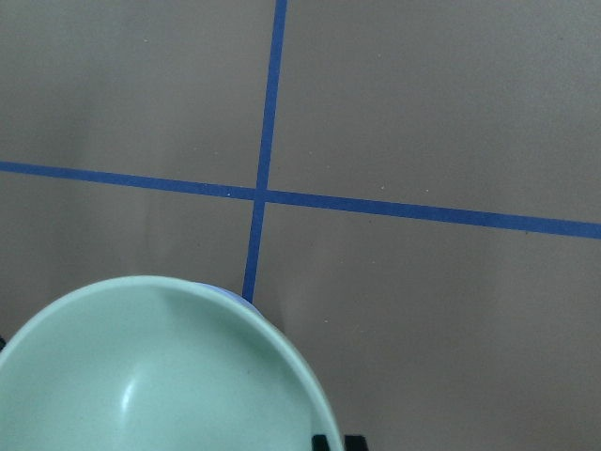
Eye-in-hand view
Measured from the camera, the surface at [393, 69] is 33 cm away.
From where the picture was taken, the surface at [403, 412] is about 32 cm away.
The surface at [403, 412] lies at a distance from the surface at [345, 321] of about 8 cm.
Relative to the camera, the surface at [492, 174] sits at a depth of 31 cm.
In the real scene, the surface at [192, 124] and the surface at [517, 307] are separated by 30 cm, point to point.
